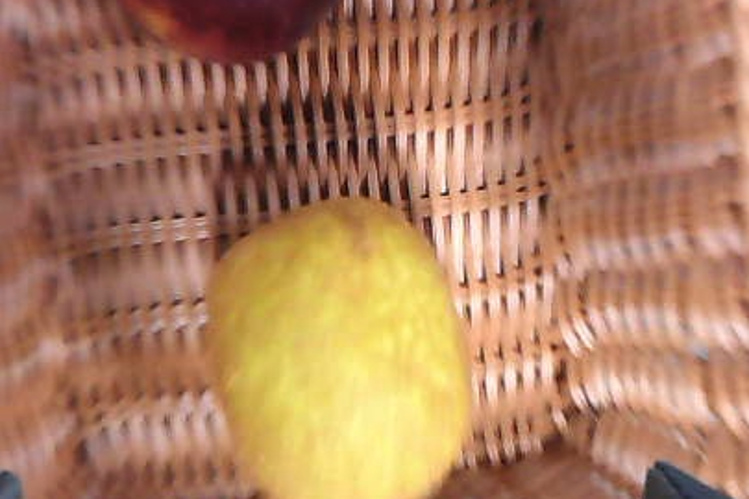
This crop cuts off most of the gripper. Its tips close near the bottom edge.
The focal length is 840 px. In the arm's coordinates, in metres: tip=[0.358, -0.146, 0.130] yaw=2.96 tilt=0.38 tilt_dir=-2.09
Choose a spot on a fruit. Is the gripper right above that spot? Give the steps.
Fruit: at (337, 352)
Going straight down, the gripper lands at: (310, 430)
Gap right in the image ≈ 0.005 m
Gap up in the image ≈ 0.016 m
Image right, in the arm's axes = (cos(yaw), sin(yaw)) = (cos(2.96), sin(2.96)) = (-0.984, 0.181)
Image up, in the arm's axes = (-sin(yaw), cos(yaw)) = (-0.181, -0.984)
Move = gap right × image right + gap up × image up = 0.005 × (-0.984, 0.181) + 0.016 × (-0.181, -0.984) = (-0.008, -0.015) m
Goal = tip + move = (0.358, -0.146) + (-0.008, -0.015) = (0.350, -0.161) m
Distance to move = √((-0.008)² + (-0.015)²) = 0.017 m
Lined up (within 0.02 m)? 0.017 < 0.02, so yes
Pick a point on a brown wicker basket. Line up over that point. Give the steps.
Brown wicker basket: at (17, 182)
Going straight down, the gripper lands at: (310, 430)
Gap right in the image ≈ -0.067 m
Gap up in the image ≈ 0.056 m
Image right, in the arm's axes = (cos(yaw), sin(yaw)) = (cos(2.96), sin(2.96)) = (-0.984, 0.181)
Image up, in the arm's axes = (-sin(yaw), cos(yaw)) = (-0.181, -0.984)
Move = gap right × image right + gap up × image up = -0.067 × (-0.984, 0.181) + 0.056 × (-0.181, -0.984) = (0.056, -0.067) m
Goal = tip + move = (0.358, -0.146) + (0.056, -0.067) = (0.414, -0.213) m
Distance to move = √(0.056² + (-0.067)²) = 0.087 m
Lined up before the move (within 0.02 m)? 0.087 ≥ 0.02, so no
